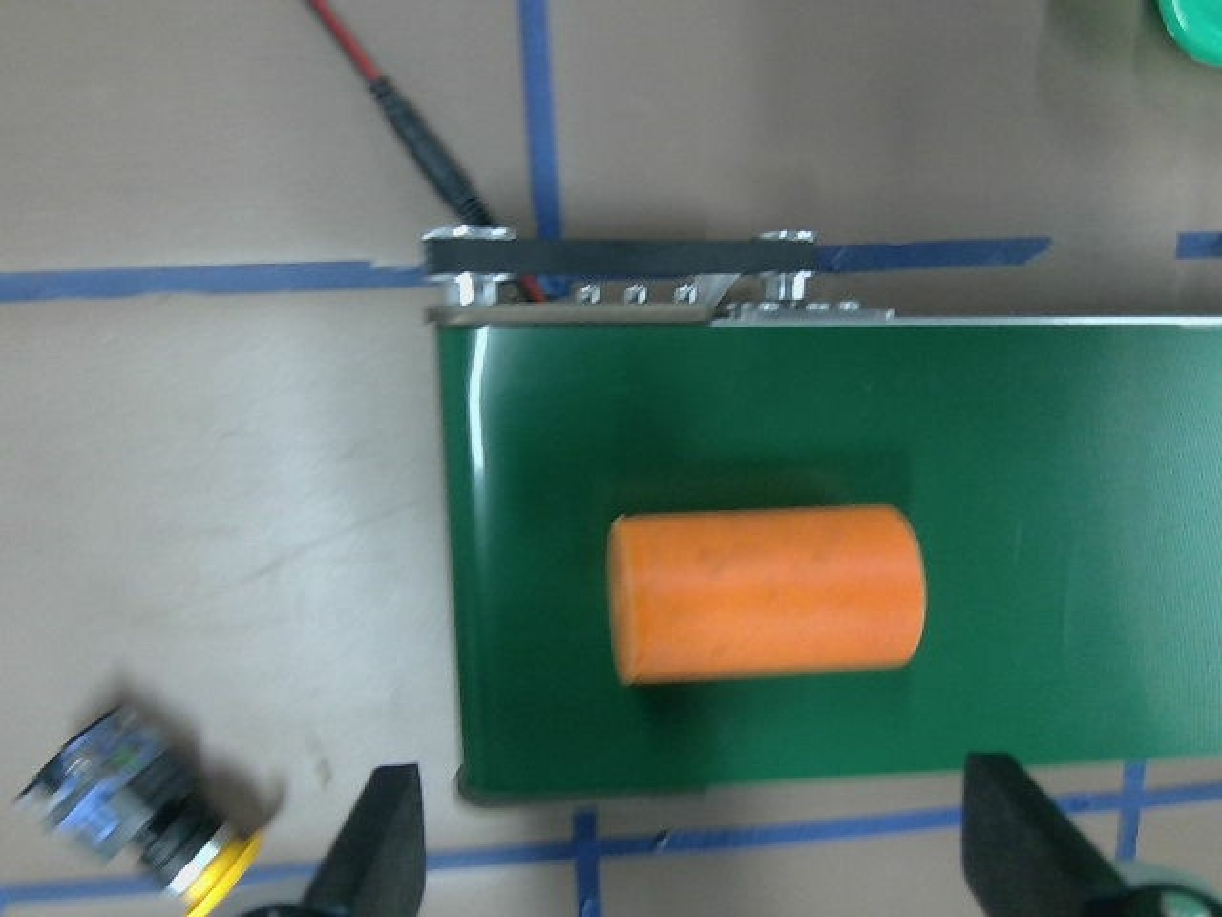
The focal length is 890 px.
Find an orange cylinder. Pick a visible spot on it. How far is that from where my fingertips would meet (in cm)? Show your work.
Where the fingertips would meet: at (684, 779), depth ≈ 16.0 cm
Orange cylinder: at (749, 593), depth ≈ 22.9 cm
Ahead = object depth - fingertip depth = 22.9 - 16.0 = 6.9 cm
Right of the fingertips ≈ 2.2 cm
Down from the fingertips ≈ -2.4 cm
Straight-line distance = √(ahead² + right² + down²) = √(6.9² + 2.2² + (-2.4)²) = 7.6 cm
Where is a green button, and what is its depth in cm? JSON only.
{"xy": [1190, 33], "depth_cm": 29.4}
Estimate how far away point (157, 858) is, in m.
0.315
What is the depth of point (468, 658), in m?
0.270
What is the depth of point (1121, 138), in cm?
32.7
